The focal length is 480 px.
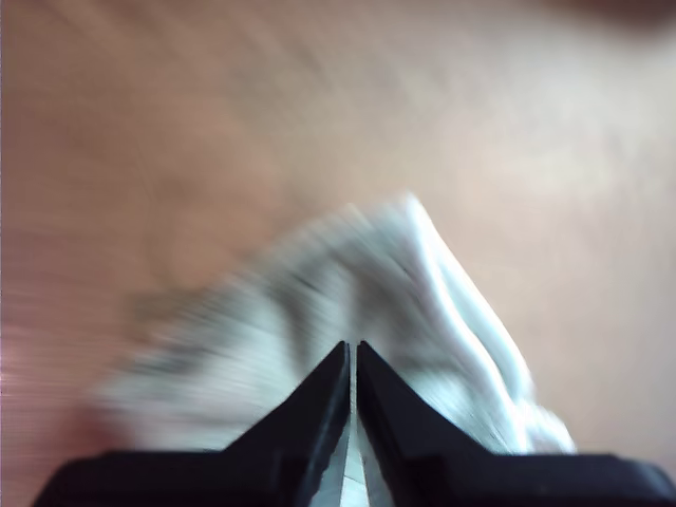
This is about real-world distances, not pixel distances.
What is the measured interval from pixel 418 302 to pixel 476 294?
0.038 meters

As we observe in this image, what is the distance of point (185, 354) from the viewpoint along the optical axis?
193mm

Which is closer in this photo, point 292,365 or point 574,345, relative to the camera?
point 292,365

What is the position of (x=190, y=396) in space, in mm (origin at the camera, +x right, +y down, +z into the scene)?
(-63, 57, 195)

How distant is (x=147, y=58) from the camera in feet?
0.588

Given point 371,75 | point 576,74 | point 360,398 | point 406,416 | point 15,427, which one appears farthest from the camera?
point 576,74

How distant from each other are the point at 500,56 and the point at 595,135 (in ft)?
0.239

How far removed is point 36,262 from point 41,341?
29 mm

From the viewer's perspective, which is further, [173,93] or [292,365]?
[292,365]

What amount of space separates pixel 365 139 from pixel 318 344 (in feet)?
0.308

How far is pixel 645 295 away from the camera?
0.280m

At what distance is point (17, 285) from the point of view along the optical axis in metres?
0.172

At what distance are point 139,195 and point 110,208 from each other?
0.037 ft

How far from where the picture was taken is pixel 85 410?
182mm

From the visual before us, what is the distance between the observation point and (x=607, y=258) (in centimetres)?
26.9

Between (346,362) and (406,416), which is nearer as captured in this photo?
(406,416)

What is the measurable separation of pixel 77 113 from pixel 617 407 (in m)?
0.306

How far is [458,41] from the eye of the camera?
0.226 metres

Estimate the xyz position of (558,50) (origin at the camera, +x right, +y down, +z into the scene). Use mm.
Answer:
(110, -106, 248)

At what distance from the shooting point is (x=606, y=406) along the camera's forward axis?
0.274 meters

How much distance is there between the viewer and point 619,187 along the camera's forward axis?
270mm

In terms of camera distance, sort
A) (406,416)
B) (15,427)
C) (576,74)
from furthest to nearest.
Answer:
(576,74) → (15,427) → (406,416)

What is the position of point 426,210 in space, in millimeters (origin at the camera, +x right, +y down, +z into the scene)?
(38, -22, 227)
